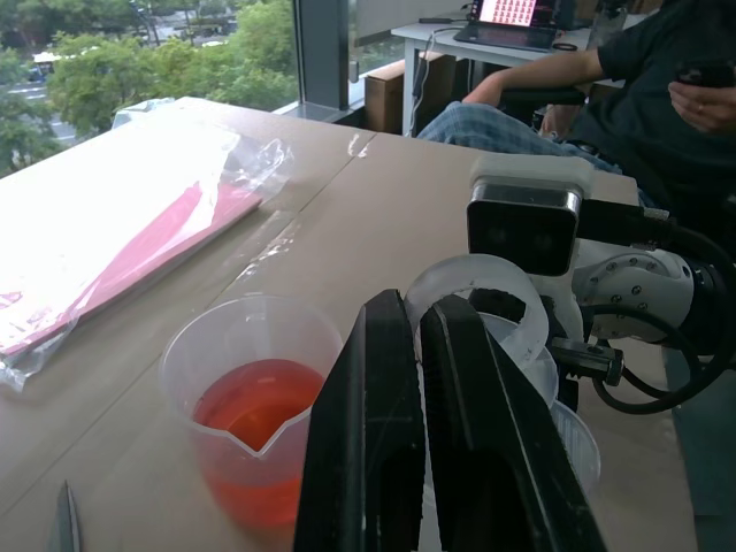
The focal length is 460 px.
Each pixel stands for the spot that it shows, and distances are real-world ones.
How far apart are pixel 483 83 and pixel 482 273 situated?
94.4cm

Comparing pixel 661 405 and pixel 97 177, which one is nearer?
pixel 661 405

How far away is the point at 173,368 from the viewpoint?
0.229 meters

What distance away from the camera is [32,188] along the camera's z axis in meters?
0.553

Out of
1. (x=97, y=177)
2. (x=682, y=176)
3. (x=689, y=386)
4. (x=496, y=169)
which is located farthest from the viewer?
(x=682, y=176)

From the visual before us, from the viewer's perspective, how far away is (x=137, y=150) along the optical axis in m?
0.642

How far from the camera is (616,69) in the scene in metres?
0.949

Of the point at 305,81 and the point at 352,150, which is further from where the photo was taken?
the point at 305,81

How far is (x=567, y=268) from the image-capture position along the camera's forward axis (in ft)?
0.637

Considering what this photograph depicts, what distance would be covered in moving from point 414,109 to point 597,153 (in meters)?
0.499

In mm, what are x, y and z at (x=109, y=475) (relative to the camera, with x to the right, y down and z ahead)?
(-175, 131, 284)

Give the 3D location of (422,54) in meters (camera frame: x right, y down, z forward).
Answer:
(0.103, -0.557, 1.165)

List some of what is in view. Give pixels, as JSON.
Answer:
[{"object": "plunger", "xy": [481, 303]}]

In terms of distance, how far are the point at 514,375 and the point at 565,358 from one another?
0.146 m

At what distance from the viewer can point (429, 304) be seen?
3.72 inches

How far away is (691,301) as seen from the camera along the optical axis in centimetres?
25.5

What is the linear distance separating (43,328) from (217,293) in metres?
0.142

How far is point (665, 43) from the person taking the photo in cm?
91.2
